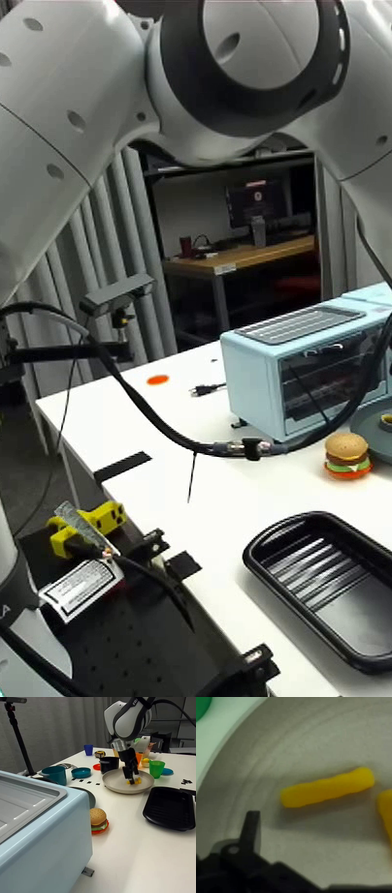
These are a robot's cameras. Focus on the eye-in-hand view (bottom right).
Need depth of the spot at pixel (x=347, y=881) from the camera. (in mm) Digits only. 178
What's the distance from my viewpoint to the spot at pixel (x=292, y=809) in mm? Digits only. 179
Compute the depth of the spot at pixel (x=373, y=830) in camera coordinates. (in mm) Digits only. 175
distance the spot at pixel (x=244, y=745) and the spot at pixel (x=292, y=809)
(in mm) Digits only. 49
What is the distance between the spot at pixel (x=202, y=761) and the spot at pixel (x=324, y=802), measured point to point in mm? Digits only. 86
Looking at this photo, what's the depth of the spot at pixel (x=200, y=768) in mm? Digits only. 192
